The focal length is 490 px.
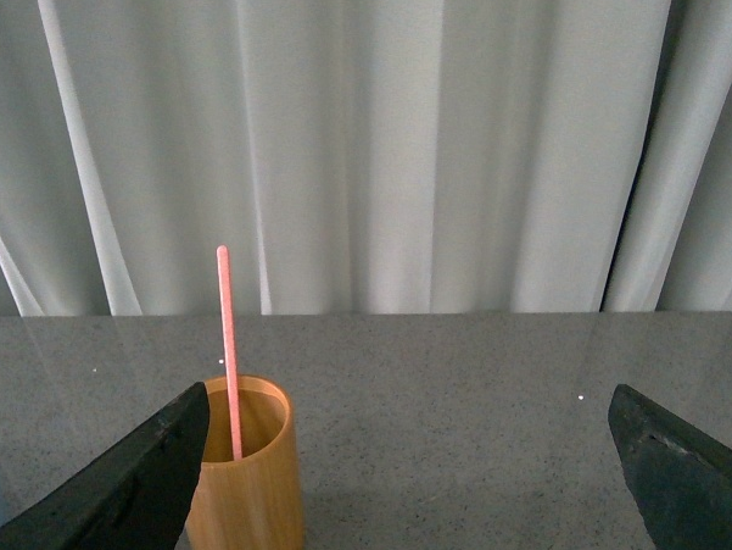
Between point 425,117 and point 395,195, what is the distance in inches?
3.78

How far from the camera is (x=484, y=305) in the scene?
0.666 meters

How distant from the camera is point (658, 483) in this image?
8.5 cm

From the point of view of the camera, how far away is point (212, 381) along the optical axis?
12.83 inches

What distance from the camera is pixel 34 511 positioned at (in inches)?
2.48

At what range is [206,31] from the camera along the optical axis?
1.642 feet

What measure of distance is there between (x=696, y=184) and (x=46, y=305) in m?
0.831

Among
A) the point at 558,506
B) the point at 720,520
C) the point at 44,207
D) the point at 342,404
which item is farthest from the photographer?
the point at 44,207

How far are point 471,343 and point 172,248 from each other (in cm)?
38.7

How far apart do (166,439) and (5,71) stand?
1.971 ft

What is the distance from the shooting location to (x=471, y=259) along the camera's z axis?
0.619 metres

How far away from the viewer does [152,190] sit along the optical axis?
1.825 ft

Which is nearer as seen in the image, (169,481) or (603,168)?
(169,481)

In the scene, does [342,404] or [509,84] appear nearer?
[342,404]

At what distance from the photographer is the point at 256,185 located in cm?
54.7

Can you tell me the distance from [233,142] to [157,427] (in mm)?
522

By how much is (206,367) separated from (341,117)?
0.319 metres

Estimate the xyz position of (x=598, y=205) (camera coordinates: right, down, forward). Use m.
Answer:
(0.276, -0.082, 0.578)

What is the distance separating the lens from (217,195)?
1.955 feet

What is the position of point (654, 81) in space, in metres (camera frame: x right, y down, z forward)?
(0.307, -0.206, 0.520)

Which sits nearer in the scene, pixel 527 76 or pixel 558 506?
pixel 558 506

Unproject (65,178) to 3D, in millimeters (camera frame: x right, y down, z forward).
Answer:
(-362, -116, 577)

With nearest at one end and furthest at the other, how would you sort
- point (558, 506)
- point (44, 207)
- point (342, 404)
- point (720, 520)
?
point (720, 520)
point (558, 506)
point (342, 404)
point (44, 207)
